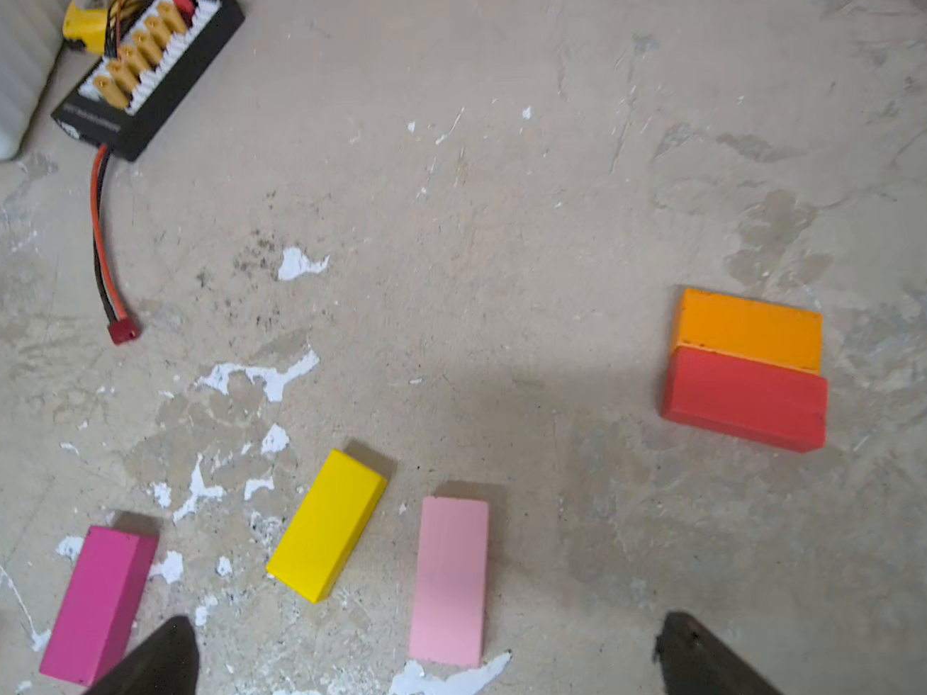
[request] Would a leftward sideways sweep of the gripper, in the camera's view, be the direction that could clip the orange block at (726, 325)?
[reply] No.
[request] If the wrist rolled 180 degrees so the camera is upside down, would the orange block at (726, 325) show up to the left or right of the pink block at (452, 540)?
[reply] Left.
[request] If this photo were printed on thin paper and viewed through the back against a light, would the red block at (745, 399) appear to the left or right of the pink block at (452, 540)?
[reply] Left.
